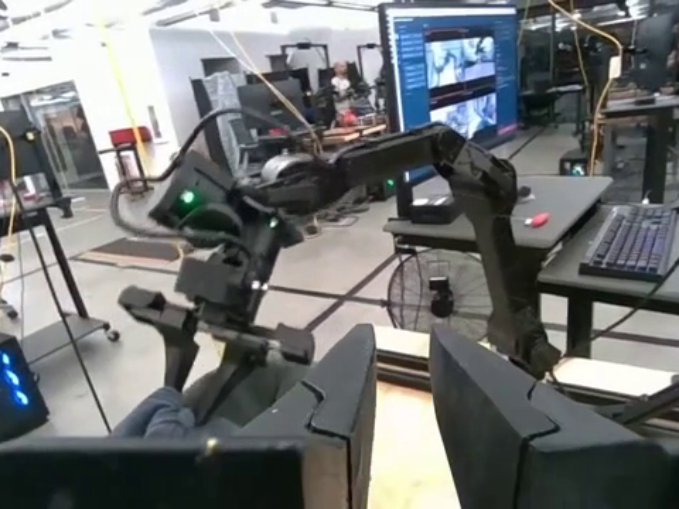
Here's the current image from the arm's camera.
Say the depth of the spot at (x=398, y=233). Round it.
Looks like 1.3 m.

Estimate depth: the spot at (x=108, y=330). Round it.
It's 3.0 m away.

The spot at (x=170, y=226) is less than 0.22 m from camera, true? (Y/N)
N.

